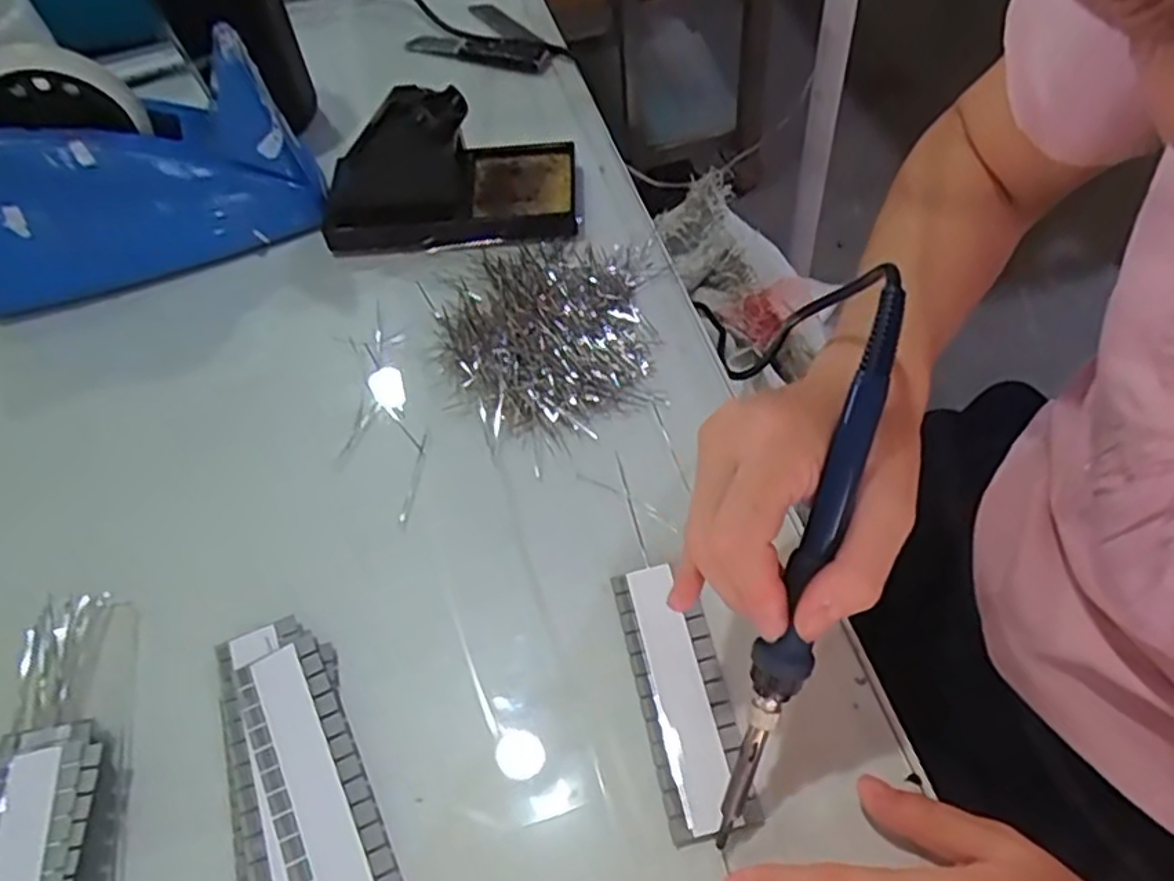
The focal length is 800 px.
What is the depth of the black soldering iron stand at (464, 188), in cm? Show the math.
Opposite edges: (332, 178), (576, 162)
Real size ≈ 15.3 cm
Apparent size = sqrt((576 - 332)^2 + (178 - 162)^2) = 245 px
Distance from the camera = focal length * real size / apparent size = 800 * 15.3 / 245 = 50.0 cm
